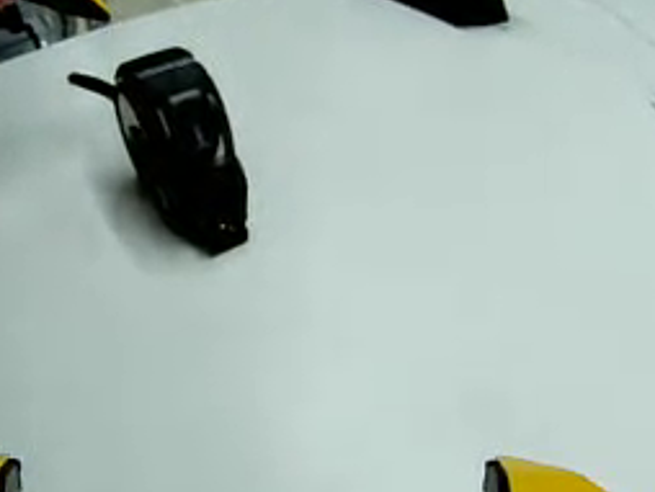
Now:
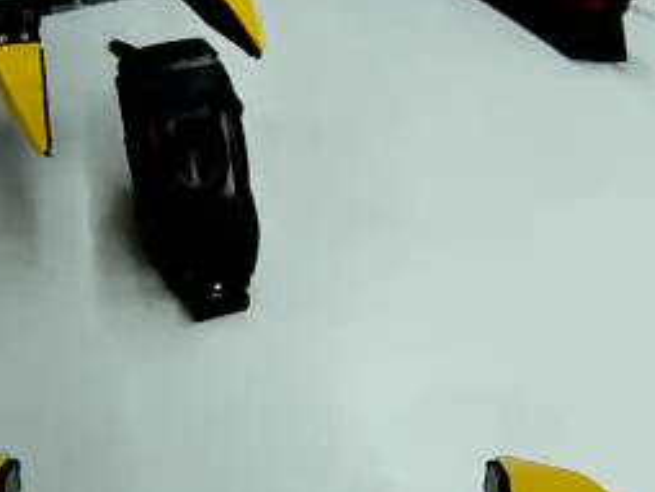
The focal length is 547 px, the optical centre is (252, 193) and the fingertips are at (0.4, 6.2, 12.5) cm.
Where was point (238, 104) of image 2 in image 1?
[215, 88]
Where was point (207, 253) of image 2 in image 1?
[212, 202]
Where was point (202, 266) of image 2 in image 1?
[209, 214]
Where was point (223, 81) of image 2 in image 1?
[202, 72]
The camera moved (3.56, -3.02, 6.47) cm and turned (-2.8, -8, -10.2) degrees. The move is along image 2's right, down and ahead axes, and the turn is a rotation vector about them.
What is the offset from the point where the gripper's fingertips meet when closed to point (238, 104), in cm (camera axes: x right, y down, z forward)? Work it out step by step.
Match in image 1: (215, 88)
Lens distortion: small
Corrected for the turn = (215, 88) rotated by (2.8, 8, 10.2) degrees = (313, 62)
Disparity in x = 313 − 238 = 75 px
Pixels from centre = 313 − 252 = 61 px
Depth = (focal length × move right − pixels from centre × move ahead) ÷ disparity = (547 × 3.56 − 61 × 6.47) ÷ 75 = (1947.32 − 394.67) ÷ 75 = 1552.65 ÷ 75 = 20.7 cm
Right of the camera = (x − centre x) × depth ÷ focal length = (238 − 252) × 20.7 ÷ 547 = -0.5 cm
Down from the camera = (y − centre y) × depth ÷ focal length = (104 − 193) × 20.7 ÷ 547 = -3.4 cm
From the fingertips = (right, down, depth) − fingertips = (-0.5, -3.4, 20.7) − (0.4, 6.2, 12.5) = (-0.9, -9.6, 8.2) cm
Between the fingers? no
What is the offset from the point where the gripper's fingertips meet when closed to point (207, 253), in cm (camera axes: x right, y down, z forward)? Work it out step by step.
Match in image 1: (212, 202)
Lens distortion: small
Corrected for the turn = (212, 202) rotated by (2.8, 8, 10.2) degrees = (290, 175)
Disparity in x = 290 − 207 = 83 px
Pixels from centre = 290 − 252 = 38 px
Depth = (focal length × move right − pixels from centre × move ahead) ÷ disparity = (547 × 3.56 − 38 × 6.47) ÷ 83 = (1947.32 − 245.86) ÷ 83 = 1701.46 ÷ 83 = 20.5 cm
Right of the camera = (x − centre x) × depth ÷ focal length = (207 − 252) × 20.5 ÷ 547 = -1.7 cm
Down from the camera = (y − centre y) × depth ÷ focal length = (253 − 193) × 20.5 ÷ 547 = 2.2 cm
From the fingertips = (right, down, depth) − fingertips = (-1.7, 2.2, 20.5) − (0.4, 6.2, 12.5) = (-2.1, -4.0, 8.0) cm
Between the fingers? no
